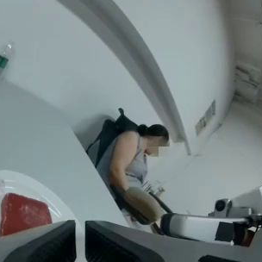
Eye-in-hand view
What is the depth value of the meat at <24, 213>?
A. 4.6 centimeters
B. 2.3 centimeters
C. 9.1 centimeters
C

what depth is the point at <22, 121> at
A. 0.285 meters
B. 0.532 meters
A

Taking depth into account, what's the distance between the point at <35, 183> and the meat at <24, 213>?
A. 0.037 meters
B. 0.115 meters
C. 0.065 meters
C

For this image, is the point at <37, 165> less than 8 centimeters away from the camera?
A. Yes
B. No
B

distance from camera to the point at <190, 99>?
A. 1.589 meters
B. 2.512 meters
A

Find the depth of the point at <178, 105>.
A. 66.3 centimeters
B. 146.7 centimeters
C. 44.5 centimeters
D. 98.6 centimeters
B

